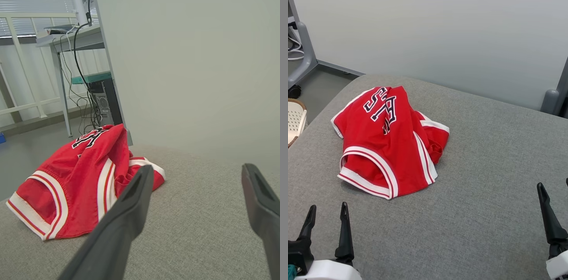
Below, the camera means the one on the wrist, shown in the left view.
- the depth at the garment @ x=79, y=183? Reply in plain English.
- Around 366 mm.
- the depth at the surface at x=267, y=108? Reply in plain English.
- Around 579 mm.
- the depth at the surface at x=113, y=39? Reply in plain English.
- Around 1065 mm.
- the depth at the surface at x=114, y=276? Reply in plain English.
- Around 65 mm.
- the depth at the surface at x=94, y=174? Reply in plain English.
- Around 348 mm.
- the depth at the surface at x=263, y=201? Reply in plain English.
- Around 71 mm.
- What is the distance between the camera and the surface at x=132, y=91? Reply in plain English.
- Approximately 1095 mm.
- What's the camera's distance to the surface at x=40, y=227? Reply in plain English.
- Depth: 355 mm.
